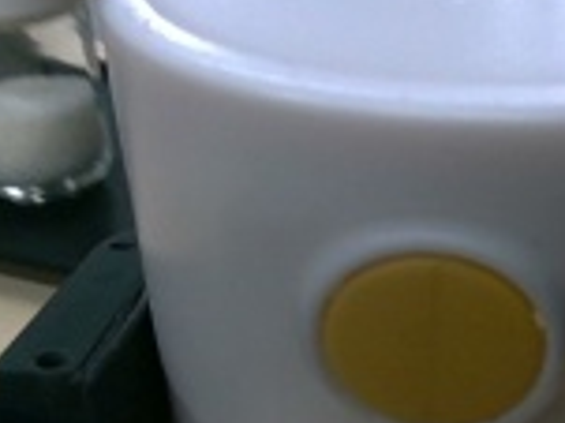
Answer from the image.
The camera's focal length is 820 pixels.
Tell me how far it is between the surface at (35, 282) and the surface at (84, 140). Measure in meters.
about 0.064 meters
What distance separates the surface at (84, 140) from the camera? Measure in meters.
about 0.349 meters
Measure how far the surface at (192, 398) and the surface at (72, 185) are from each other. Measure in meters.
about 0.303 meters
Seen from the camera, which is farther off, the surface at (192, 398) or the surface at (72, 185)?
the surface at (72, 185)
